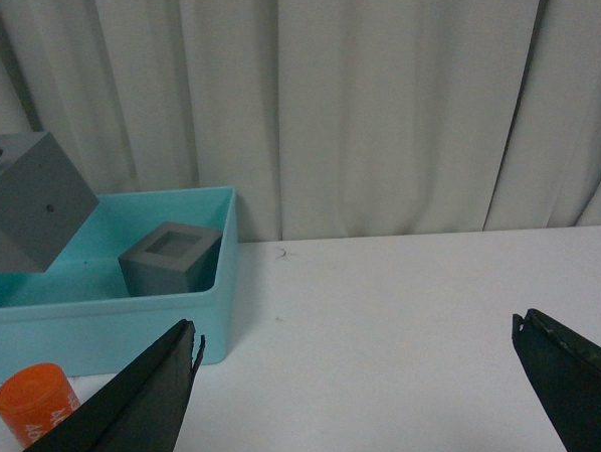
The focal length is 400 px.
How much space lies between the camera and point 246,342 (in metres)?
0.445

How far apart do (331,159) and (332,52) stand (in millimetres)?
135

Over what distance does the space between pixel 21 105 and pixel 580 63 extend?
0.697 m

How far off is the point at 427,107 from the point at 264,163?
9.08 inches

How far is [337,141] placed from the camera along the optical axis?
0.528 m

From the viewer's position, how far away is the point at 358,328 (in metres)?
0.458

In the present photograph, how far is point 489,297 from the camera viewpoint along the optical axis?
1.629ft

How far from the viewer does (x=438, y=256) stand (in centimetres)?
57.7

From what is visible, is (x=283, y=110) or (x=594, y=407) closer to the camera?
(x=594, y=407)

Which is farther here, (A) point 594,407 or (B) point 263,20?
(B) point 263,20

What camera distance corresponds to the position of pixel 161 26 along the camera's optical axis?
459mm

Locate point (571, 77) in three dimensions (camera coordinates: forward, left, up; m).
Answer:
(0.484, -0.333, 0.183)

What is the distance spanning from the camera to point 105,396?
73 mm

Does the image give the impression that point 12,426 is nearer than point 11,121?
Yes

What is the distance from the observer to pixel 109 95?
0.509 m

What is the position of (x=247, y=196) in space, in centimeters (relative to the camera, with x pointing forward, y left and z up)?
(58.3, 7.6, 4.2)

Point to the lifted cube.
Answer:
(31, 202)

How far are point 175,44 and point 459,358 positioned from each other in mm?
478
